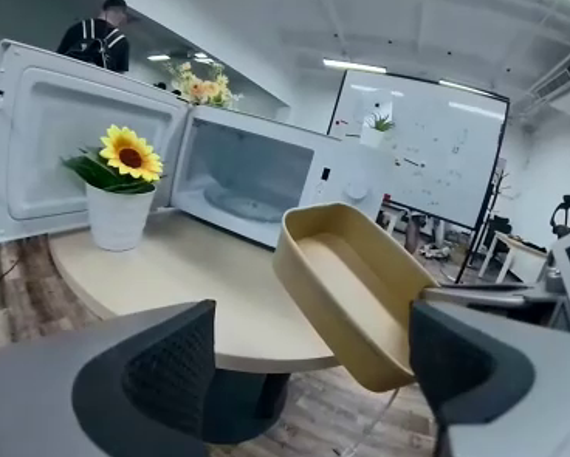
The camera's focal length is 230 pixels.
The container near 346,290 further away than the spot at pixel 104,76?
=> Nope.
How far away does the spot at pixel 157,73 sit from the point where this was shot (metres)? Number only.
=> 3.613
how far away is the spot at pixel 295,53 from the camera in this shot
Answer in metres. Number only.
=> 4.435
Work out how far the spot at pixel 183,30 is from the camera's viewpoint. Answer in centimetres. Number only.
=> 260.8
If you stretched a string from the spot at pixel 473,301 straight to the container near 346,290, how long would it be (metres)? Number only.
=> 0.107
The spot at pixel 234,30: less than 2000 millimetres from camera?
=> Nope.
